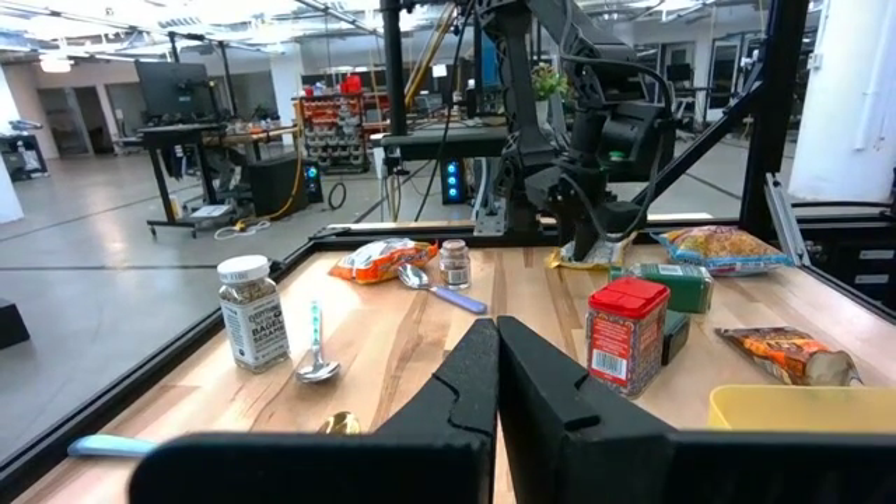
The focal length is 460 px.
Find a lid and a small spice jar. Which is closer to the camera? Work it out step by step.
Lid: pixel (630, 296), depth ≈ 36.8 cm
Small spice jar: pixel (249, 298), depth ≈ 42.7 cm
Comparison: 36.8 < 42.7
Closer to the camera: lid
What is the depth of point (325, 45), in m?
4.78
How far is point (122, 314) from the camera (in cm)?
265.6
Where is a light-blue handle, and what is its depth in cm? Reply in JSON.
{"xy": [468, 303], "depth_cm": 55.7}
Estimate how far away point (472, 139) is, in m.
1.12
